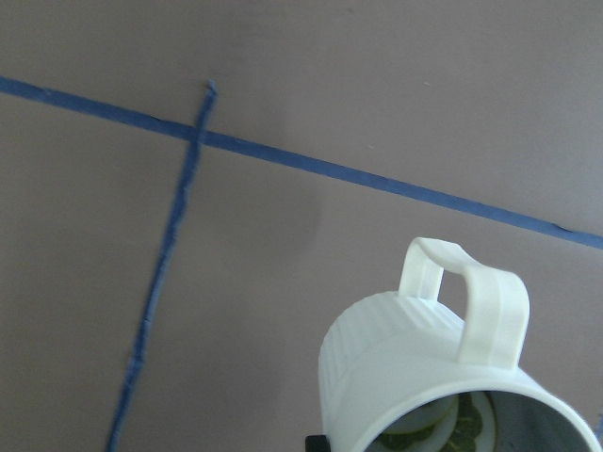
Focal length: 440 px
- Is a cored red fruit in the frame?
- No
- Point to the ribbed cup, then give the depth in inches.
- column 406, row 363, 5.4in
